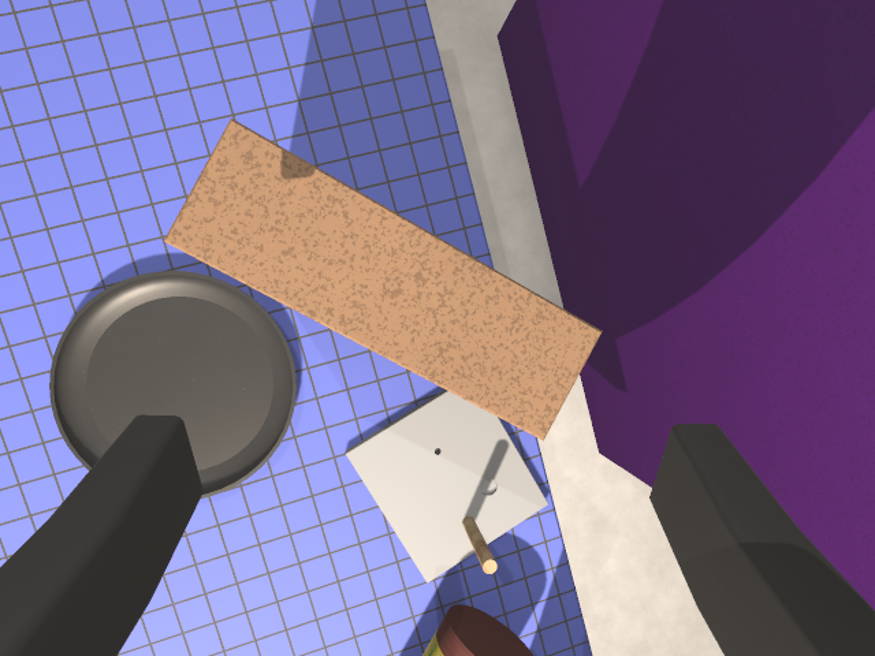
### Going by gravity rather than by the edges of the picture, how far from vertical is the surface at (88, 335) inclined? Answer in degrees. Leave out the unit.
68

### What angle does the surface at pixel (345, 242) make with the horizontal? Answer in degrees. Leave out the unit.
0

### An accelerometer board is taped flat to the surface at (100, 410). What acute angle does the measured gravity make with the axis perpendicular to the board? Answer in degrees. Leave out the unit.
0

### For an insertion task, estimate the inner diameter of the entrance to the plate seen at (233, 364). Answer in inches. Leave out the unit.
6

